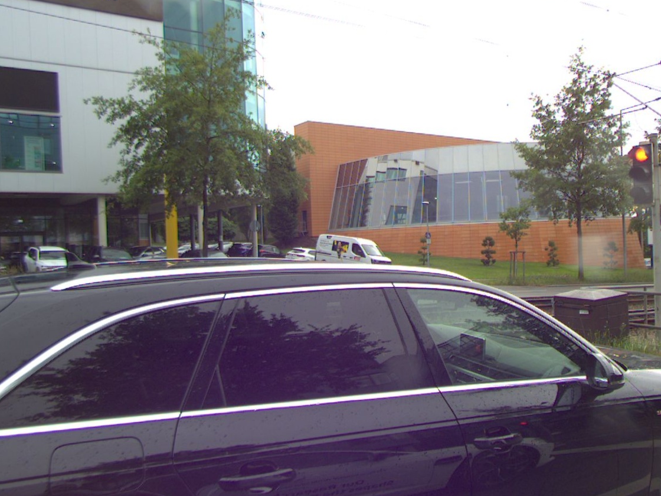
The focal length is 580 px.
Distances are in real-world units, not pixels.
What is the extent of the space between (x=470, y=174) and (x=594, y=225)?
1402 centimetres

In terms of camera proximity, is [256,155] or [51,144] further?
[51,144]

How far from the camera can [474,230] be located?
172 feet

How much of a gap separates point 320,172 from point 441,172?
14.6 meters

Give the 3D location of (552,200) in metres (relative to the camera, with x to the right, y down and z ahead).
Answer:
(13.44, -2.74, 34.34)

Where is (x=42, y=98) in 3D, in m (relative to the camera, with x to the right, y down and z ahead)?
(-15.05, -7.51, 31.39)

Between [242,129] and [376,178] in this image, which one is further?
[376,178]

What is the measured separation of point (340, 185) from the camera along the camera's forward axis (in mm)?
65043

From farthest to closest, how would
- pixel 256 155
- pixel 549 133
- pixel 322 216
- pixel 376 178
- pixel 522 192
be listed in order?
pixel 322 216
pixel 376 178
pixel 549 133
pixel 522 192
pixel 256 155

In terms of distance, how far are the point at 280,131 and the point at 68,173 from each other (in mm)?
13363

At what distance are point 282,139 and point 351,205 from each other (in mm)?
42627

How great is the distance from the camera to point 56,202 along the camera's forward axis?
4027cm

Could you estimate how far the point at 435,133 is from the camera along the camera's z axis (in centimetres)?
7396

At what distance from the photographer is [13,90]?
1210 inches

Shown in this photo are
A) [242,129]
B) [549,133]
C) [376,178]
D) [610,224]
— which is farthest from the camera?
[376,178]

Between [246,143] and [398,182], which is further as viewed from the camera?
[398,182]

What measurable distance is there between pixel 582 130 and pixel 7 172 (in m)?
31.7

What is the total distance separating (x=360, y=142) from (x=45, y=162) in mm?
40721

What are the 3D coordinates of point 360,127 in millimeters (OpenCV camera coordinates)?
(3548, -13323, 67125)

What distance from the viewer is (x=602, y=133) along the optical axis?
35662 millimetres

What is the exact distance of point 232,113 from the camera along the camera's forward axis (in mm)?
23523

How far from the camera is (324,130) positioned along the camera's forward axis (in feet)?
212

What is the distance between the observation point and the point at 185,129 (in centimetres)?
2426
